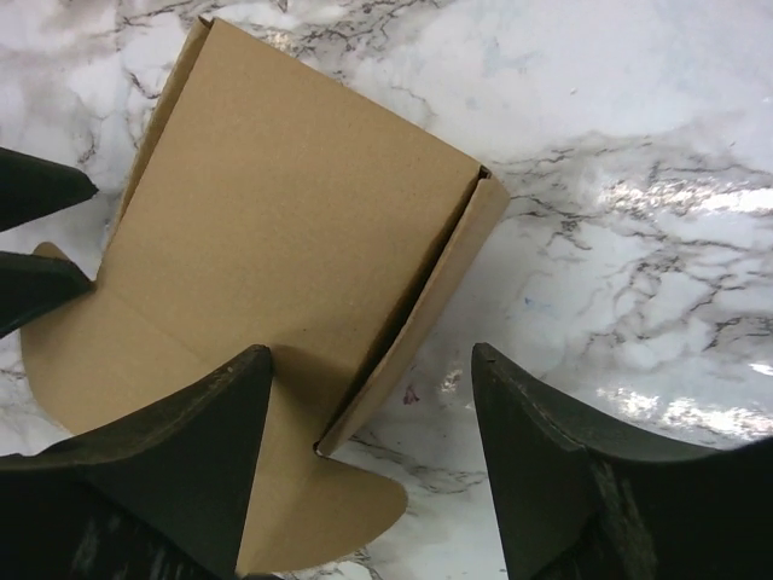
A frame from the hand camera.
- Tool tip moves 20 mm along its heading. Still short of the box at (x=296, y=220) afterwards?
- yes
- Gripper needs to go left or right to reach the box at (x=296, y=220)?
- left
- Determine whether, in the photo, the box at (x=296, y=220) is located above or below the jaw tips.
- above
